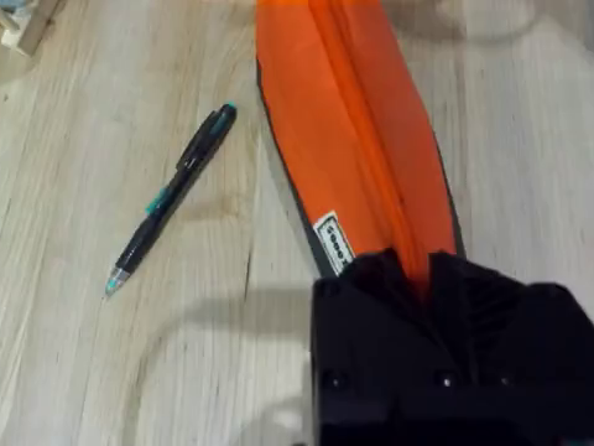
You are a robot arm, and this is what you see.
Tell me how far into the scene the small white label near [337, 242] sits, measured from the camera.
About 8.5 inches.
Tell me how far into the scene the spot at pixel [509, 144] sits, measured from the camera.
About 11.2 inches.
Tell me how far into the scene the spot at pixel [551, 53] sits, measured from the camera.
About 11.8 inches.
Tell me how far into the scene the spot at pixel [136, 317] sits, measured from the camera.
About 11.0 inches.
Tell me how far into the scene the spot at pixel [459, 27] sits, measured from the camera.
About 12.3 inches.
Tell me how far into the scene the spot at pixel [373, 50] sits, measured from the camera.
About 8.7 inches.
